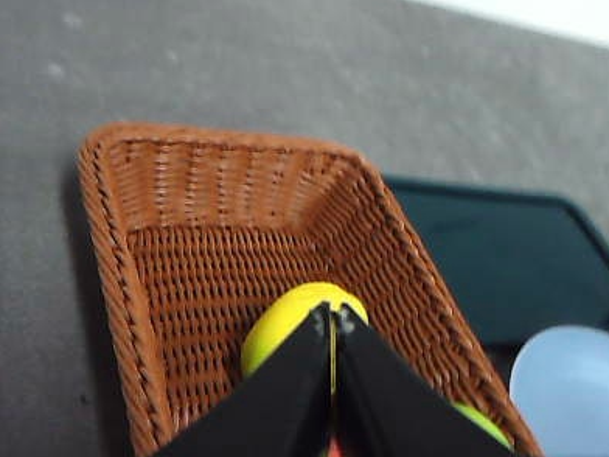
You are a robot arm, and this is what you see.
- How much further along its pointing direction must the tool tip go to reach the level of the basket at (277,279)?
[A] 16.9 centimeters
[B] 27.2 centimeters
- [B]
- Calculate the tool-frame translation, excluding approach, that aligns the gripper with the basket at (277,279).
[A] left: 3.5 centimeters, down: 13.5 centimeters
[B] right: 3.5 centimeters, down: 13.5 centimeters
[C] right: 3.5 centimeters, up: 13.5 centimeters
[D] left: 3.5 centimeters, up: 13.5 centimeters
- [A]
